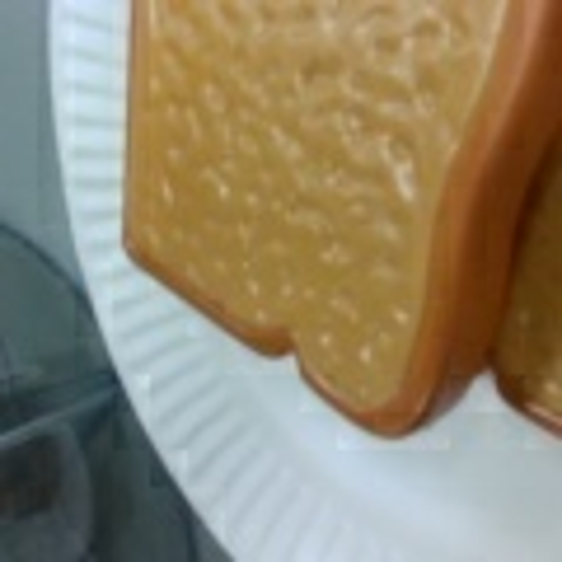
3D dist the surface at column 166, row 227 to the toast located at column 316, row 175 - 4.2cm
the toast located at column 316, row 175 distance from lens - 10.9cm
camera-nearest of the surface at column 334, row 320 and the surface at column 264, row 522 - the surface at column 334, row 320
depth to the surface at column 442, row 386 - 10.4cm
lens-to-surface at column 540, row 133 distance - 9.5cm
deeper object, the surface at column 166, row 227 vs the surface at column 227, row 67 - the surface at column 166, row 227
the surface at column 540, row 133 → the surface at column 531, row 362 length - 3.8cm
